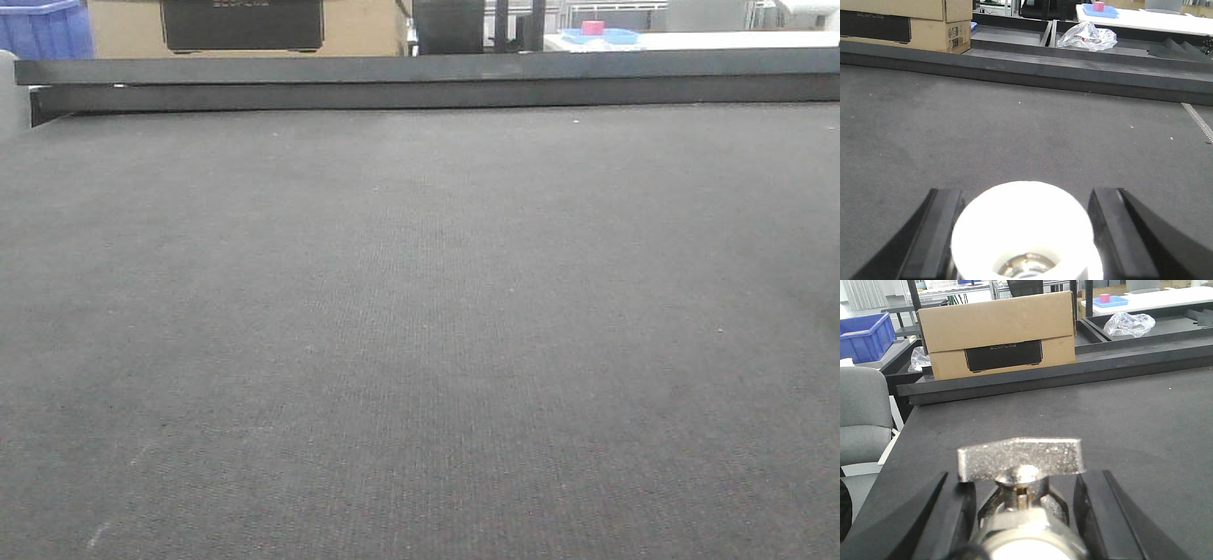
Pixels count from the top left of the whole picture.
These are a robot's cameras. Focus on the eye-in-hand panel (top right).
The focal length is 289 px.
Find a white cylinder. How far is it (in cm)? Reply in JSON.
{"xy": [1023, 227], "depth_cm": 11.9}
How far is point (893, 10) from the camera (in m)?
0.869
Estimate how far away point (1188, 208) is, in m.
0.533
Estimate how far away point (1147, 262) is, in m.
0.077
